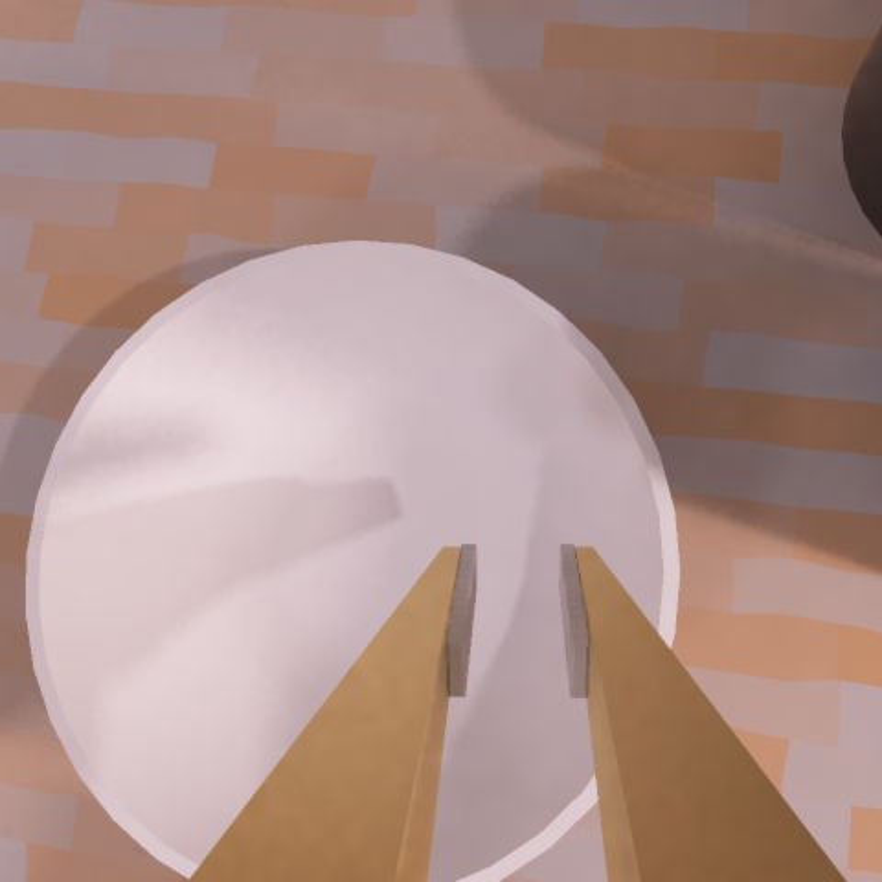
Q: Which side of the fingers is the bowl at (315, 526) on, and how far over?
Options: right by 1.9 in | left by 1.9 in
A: left by 1.9 in
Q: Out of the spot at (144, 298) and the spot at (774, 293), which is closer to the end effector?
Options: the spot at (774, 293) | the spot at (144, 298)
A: the spot at (774, 293)
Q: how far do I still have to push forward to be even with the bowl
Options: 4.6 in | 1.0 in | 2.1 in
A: 2.1 in
